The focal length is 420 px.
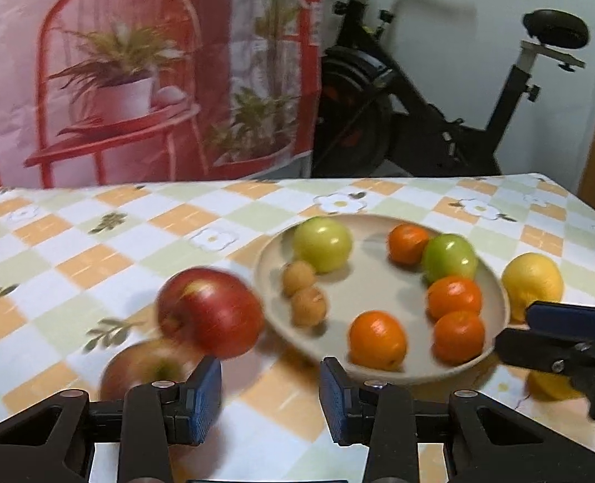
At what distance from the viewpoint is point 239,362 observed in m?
0.264

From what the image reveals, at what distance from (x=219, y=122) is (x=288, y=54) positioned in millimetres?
328

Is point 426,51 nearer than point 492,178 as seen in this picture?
No

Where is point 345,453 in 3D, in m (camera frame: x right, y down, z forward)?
(0.028, 0.117, 0.210)

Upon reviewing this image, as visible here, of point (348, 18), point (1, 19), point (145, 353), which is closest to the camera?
point (145, 353)

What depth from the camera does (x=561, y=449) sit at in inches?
2.43

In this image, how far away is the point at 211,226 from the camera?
1.358ft

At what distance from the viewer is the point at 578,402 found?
9.29 inches

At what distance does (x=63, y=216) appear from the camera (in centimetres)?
42.2

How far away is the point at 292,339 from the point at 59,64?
2.385ft

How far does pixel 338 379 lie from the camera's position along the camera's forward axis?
124mm

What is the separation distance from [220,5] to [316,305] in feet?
3.017

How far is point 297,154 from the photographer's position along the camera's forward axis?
55.39 inches

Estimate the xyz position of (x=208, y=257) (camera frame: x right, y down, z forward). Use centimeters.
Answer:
(-7.9, 1.4, 36.8)

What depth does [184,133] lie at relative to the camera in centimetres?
99.0

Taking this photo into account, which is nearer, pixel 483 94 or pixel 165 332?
pixel 165 332

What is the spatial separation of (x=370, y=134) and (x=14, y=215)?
120.6 cm
